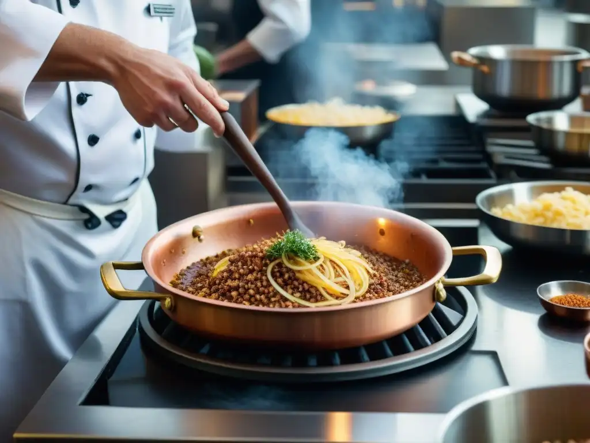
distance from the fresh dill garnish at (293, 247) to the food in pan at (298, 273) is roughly 0.1 feet
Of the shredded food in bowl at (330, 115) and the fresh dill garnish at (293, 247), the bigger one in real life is the shredded food in bowl.
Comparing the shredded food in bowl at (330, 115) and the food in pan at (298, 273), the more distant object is the shredded food in bowl.
